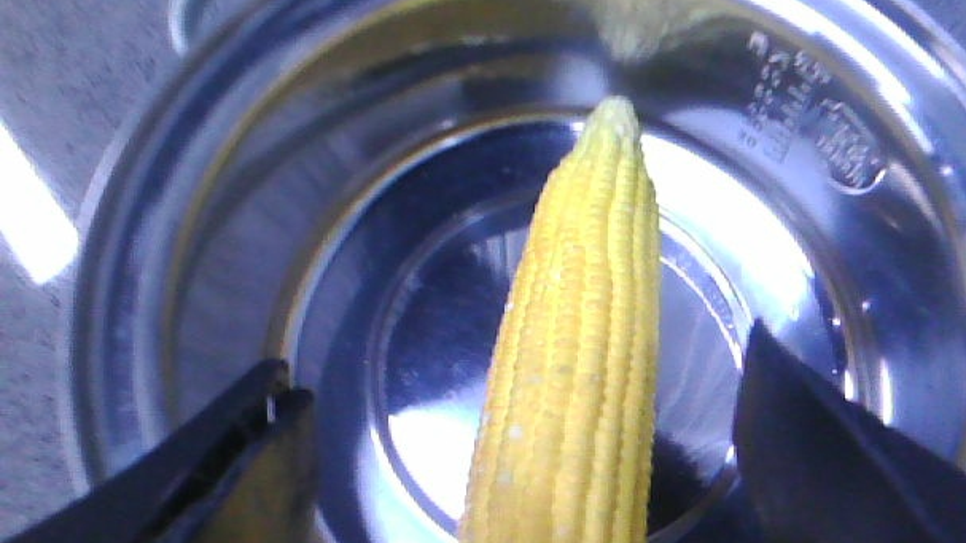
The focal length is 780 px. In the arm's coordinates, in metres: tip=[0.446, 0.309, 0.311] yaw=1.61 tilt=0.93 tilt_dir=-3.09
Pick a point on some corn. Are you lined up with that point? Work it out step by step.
Corn: pixel (553, 524)
Spot straight below the gripper: (535, 528)
Offset right in the picture: about 0.004 m
Offset up in the picture: about 0.001 m
Picture right, in the arm's axes = (cos(yaw), sin(yaw)) = (cos(1.61), sin(1.61)) = (-0.039, 0.999)
Picture up, in the arm's axes = (-sin(yaw), cos(yaw)) = (-0.999, -0.039)
Move = offset right * picture right + offset up * picture up = 0.004 * (-0.039, 0.999) + 0.001 * (-0.999, -0.039) = (-0.001, 0.004) m
Goal = tip + move = (0.446, 0.309) + (-0.001, 0.004) = (0.445, 0.313) m
Length of the move = sqrt((-0.001)^2 + 0.004^2) = 0.004 m
Lined up (within 0.02 m)? 0.004 < 0.02, so yes
